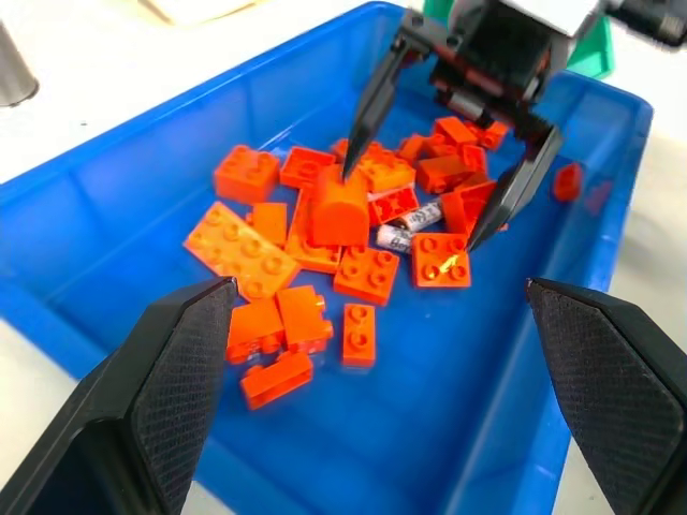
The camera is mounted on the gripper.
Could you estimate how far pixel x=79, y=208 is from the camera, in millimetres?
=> 196 millimetres
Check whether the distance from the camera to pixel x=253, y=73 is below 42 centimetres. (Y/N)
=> Y
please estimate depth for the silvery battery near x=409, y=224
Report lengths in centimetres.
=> 25.2 centimetres
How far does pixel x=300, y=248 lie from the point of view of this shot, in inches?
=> 9.1 inches
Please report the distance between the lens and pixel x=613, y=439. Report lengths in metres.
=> 0.069 metres
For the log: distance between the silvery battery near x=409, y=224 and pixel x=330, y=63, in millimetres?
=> 153 millimetres
